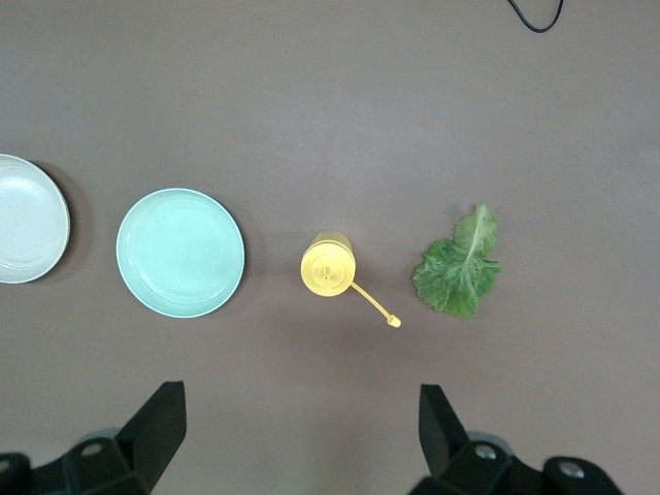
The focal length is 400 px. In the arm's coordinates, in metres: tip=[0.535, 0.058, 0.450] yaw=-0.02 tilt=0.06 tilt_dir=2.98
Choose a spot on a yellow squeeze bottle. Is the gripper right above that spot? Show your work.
Yellow squeeze bottle: pixel (328, 263)
Going straight down, the gripper lands at: (334, 275)
Offset right in the image ≈ -0.007 m
Offset up in the image ≈ 0.013 m
Image right, in the arm's axes = (cos(yaw), sin(yaw)) = (cos(-0.02), sin(-0.02)) = (1.000, -0.020)
Image up, in the arm's axes = (-sin(yaw), cos(yaw)) = (0.020, 1.000)
Move = offset right · image right + offset up · image up = -0.007 · (1.000, -0.020) + 0.013 · (0.020, 1.000) = (-0.007, 0.013) m
New position = tip + move = (0.535, 0.058) + (-0.007, 0.013) = (0.528, 0.071) m
Length of the move = √((-0.007)² + 0.013²) = 0.015 m
Lined up (within 0.02 m)? 0.015 < 0.02, so yes
